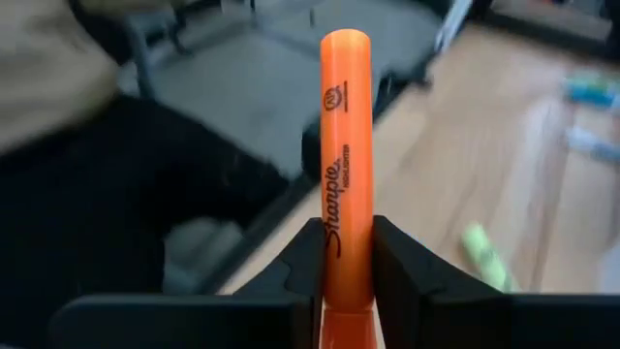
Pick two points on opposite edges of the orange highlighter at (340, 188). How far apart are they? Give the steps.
Physical span ≈ 1.5 cm
Edge pixels: (322, 189), (372, 188)
Span in the image = √((372 − 322)² + (189 − 188)²) = 50 px
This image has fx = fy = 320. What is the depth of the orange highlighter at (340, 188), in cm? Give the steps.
Distance from the camera = focal length × physical span / span in the image = 320 × 1.5 / 50 = 9.6 cm
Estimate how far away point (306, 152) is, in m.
0.266
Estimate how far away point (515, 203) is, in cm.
27.8
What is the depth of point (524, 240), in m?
0.253
